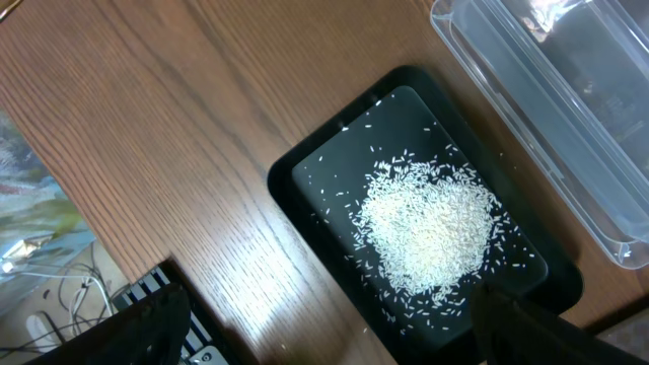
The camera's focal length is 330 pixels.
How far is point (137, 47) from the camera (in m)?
0.377
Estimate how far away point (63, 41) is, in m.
0.389
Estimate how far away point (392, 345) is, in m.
0.348
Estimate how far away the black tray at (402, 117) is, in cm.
34.2
